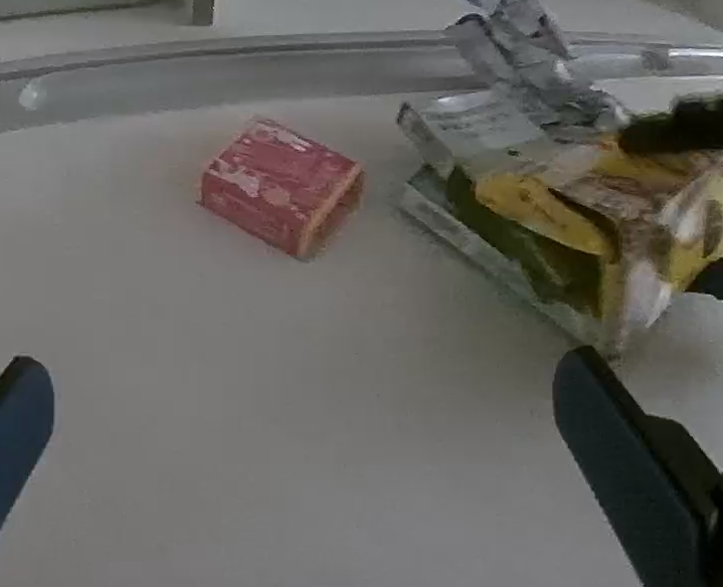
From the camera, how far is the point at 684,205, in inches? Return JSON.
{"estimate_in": 7.8}
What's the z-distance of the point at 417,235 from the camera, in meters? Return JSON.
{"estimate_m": 0.245}
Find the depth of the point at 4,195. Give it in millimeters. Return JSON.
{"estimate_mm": 209}
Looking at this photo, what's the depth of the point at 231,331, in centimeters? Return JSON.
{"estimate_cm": 20.2}
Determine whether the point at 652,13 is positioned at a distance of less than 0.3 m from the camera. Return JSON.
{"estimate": false}
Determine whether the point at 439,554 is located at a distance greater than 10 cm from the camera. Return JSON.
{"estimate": true}
